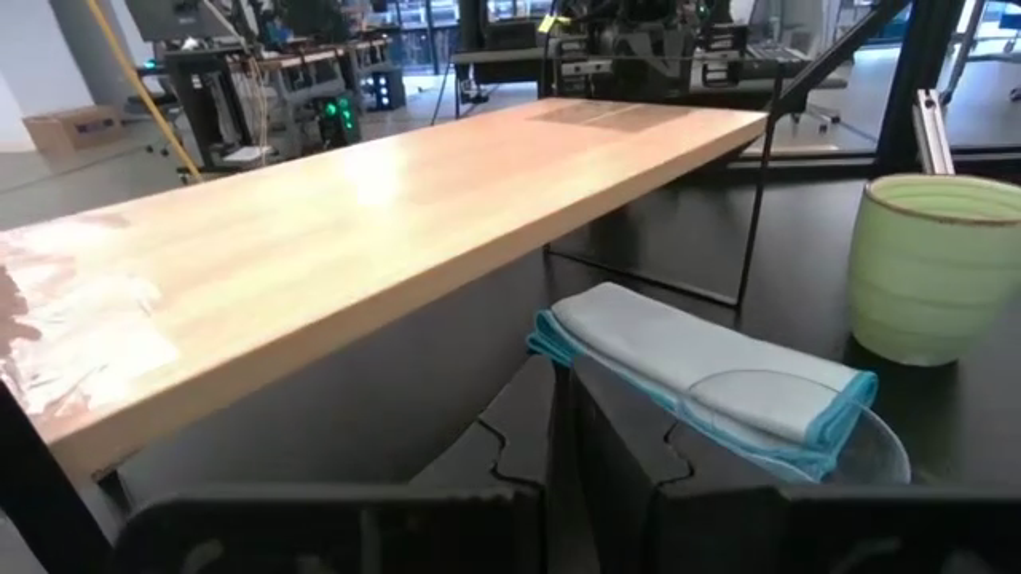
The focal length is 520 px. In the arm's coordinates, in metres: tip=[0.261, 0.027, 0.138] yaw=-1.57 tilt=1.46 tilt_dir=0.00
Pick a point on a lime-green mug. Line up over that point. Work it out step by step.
Lime-green mug: pixel (937, 225)
Spot straight below the gripper: (562, 390)
Gap right in the image: about 0.221 m
Gap up in the image: about 0.181 m
Image right, in the arm's axes = (cos(yaw), sin(yaw)) = (cos(-1.57), sin(-1.57)) = (0.001, -1.000)
Image up, in the arm's axes = (-sin(yaw), cos(yaw)) = (1.000, 0.001)
Move = gap right * image right + gap up * image up = 0.221 * (0.001, -1.000) + 0.181 * (1.000, 0.001) = (0.181, -0.221) m
New position = tip + move = (0.261, 0.027) + (0.181, -0.221) = (0.442, -0.194) m
Length of the move = sqrt(0.181^2 + (-0.221)^2) = 0.286 m
Lined up before the move (within 0.02 m)? 0.286 >= 0.02, so no
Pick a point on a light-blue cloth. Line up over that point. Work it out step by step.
Light-blue cloth: pixel (785, 424)
Spot straight below the gripper: (562, 390)
Gap right in the image: about 0.121 m
Gap up in the image: about 0.118 m (as if seen from straight overhead; perspective puts the point's pixel below the landing spot)
Image right, in the arm's axes = (cos(yaw), sin(yaw)) = (cos(-1.57), sin(-1.57)) = (0.001, -1.000)
Image up, in the arm's axes = (-sin(yaw), cos(yaw)) = (1.000, 0.001)
Move = gap right * image right + gap up * image up = 0.121 * (0.001, -1.000) + 0.118 * (1.000, 0.001) = (0.118, -0.121) m
New position = tip + move = (0.261, 0.027) + (0.118, -0.121) = (0.379, -0.094) m
Length of the move = sqrt(0.118^2 + (-0.121)^2) = 0.169 m
Lined up before the move (within 0.02 m)? 0.169 >= 0.02, so no
